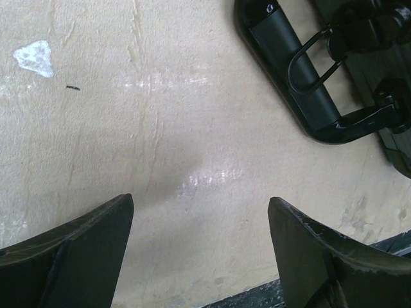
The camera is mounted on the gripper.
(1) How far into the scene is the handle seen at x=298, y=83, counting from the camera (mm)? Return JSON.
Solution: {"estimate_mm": 180}
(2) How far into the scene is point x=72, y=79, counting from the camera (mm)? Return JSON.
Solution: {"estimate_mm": 148}
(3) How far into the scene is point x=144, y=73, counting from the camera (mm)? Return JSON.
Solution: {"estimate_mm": 161}
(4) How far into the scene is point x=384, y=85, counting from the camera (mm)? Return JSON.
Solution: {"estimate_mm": 185}
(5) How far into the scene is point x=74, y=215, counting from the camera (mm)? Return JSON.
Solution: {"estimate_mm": 161}
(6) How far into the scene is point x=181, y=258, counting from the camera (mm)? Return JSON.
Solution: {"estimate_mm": 195}
